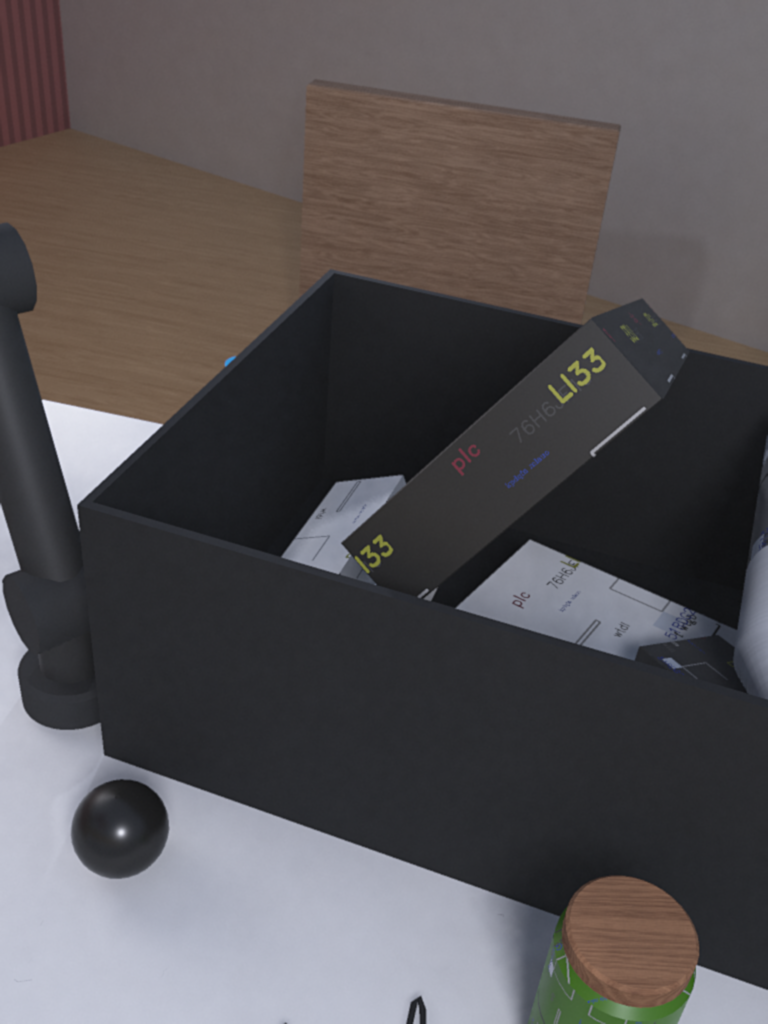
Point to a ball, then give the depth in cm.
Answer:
(120, 829), 65.6 cm

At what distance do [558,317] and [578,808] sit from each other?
214.6cm

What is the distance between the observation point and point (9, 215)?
3.875 meters

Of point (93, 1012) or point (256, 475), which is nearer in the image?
point (93, 1012)

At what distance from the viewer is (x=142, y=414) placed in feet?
9.331

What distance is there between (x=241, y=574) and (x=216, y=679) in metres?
0.094

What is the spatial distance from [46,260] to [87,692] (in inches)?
122.52

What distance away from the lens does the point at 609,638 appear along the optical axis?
0.815 m

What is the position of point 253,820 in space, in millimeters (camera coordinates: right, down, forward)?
(-89, 210, 735)

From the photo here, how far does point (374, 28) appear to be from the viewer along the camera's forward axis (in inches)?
145.52

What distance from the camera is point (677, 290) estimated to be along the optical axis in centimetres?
352.0

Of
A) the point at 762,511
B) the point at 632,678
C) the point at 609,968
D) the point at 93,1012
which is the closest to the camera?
the point at 609,968

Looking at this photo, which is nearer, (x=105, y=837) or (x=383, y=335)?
(x=105, y=837)

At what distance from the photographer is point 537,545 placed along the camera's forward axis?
912 mm

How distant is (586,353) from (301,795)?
0.347 m

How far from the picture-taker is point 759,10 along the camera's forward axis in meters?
3.012

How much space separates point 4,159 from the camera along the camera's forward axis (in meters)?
4.345

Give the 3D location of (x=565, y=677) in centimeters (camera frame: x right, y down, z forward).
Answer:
(9.8, 9.0, 58.3)
